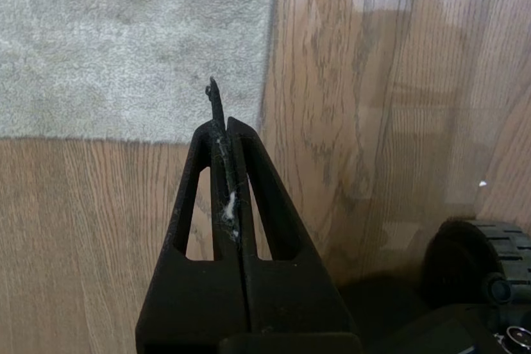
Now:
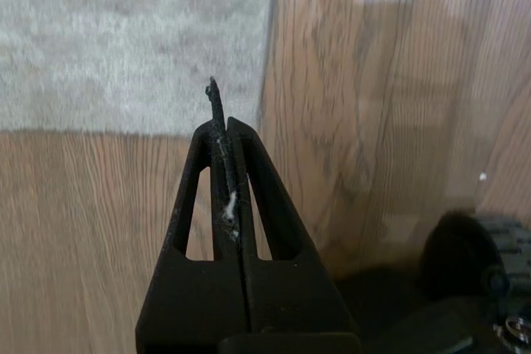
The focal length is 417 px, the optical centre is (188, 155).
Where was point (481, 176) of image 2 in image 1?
[482, 183]
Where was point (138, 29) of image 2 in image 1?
[139, 37]
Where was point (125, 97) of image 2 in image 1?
[126, 105]
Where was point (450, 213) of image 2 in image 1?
[451, 220]
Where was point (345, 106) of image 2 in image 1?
[345, 113]
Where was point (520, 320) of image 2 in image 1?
[521, 327]
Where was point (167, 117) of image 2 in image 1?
[167, 124]
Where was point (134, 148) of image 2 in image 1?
[135, 155]
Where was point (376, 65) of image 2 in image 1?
[376, 72]
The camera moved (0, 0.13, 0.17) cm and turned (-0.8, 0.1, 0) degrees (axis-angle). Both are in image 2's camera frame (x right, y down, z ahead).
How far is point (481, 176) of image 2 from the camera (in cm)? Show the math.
Same point in image 1: (482, 183)
Lens distortion: small
Without the rotation = (482, 183) rotated by (0.8, -0.1, 0) degrees = (481, 177)
Disparity in y = 177 - 176 = 1 px, too small to triangulate
Depth by eye ≈ 50.8 cm
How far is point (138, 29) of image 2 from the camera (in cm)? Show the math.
Same point in image 1: (139, 37)
Lens distortion: small
Without the rotation = (139, 37) rotated by (0.8, -0.1, 0) degrees = (138, 31)
Disparity in y = 31 - 29 = 2 px, too small to triangulate
Depth by eye ≈ 42.7 cm
